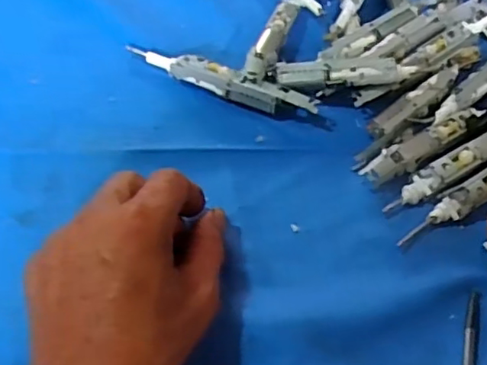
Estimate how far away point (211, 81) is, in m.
0.41
